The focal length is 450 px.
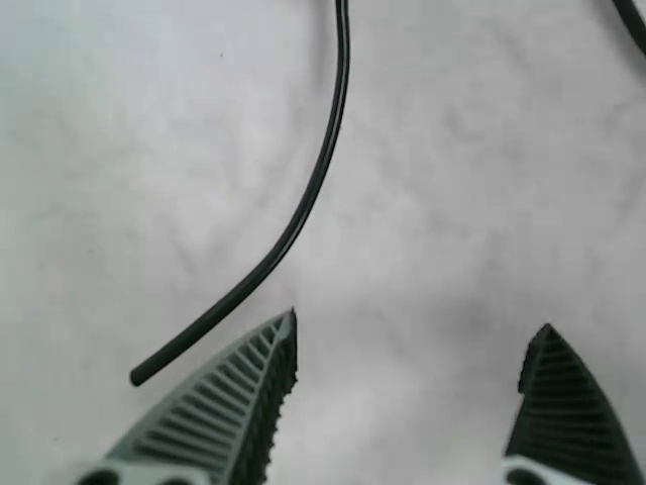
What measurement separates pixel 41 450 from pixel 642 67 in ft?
0.762

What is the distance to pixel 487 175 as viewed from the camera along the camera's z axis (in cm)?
14.0

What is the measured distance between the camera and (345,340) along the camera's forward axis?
15.0 centimetres

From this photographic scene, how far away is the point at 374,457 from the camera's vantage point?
153mm

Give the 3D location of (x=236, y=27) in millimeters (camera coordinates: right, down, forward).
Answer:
(-27, -66, 143)

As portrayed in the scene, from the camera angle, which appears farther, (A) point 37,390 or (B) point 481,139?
(A) point 37,390

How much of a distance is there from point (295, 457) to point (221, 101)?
120 millimetres

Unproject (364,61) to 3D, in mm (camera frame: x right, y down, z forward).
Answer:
(13, -55, 140)

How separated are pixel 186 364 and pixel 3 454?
77mm

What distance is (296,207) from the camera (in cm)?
14.7

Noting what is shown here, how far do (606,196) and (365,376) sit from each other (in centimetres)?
9.2

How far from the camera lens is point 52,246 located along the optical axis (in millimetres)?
154

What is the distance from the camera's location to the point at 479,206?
0.141 metres

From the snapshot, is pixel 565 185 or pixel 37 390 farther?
pixel 37 390

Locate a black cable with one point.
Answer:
[302,212]

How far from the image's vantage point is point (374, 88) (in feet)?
0.461

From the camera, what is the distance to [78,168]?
0.152m
